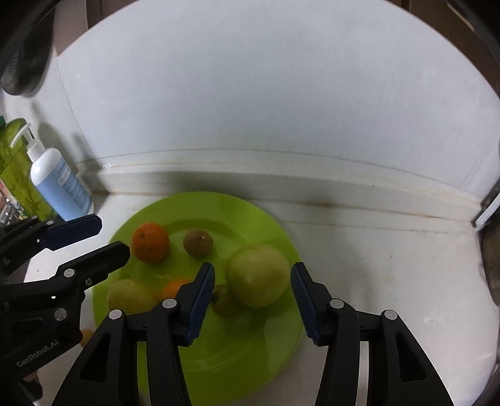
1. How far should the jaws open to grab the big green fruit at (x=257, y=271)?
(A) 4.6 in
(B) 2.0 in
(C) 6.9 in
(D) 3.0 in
(B) 2.0 in
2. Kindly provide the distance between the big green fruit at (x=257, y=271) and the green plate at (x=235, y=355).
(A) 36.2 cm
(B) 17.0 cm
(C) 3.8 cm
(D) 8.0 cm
(D) 8.0 cm
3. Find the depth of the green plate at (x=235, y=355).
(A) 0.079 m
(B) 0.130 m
(B) 0.130 m
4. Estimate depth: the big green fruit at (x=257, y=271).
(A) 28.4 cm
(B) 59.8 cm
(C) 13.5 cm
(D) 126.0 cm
(C) 13.5 cm
